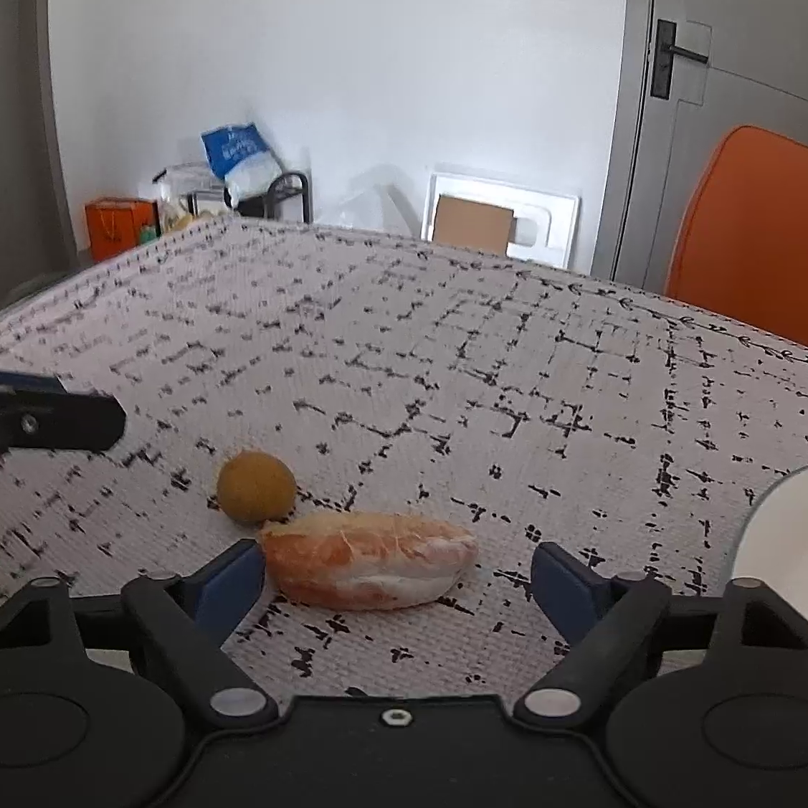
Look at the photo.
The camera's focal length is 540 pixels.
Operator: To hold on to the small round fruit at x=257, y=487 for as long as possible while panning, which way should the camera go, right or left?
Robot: Left.
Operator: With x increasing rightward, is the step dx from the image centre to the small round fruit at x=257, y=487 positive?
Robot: No.
